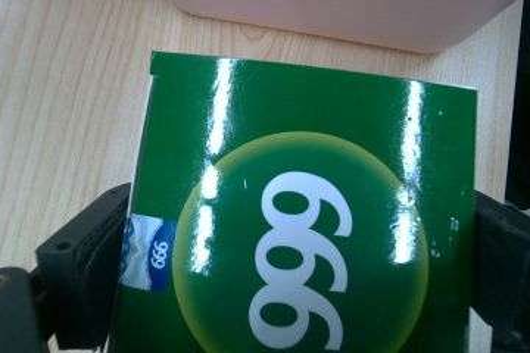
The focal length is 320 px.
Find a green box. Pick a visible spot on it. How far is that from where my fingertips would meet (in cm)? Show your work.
Where the fingertips would meet: at (280, 197), depth: about 11.4 cm
Green box: at (298, 244), depth: about 7.2 cm
Forward = object depth - fingertip depth = 7.2 - 11.4 = -4.2 cm
Right of the fingertips: about 0.0 cm
Down from the fingertips: about 0.8 cm
Straight-line distance = sqrt(forward^2 + right^2 + down^2) = sqrt((-4.2)^2 + 0.0^2 + 0.8^2) = 4.3 cm
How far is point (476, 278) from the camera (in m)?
0.073
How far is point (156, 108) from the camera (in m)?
0.075
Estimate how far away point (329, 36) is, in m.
0.150
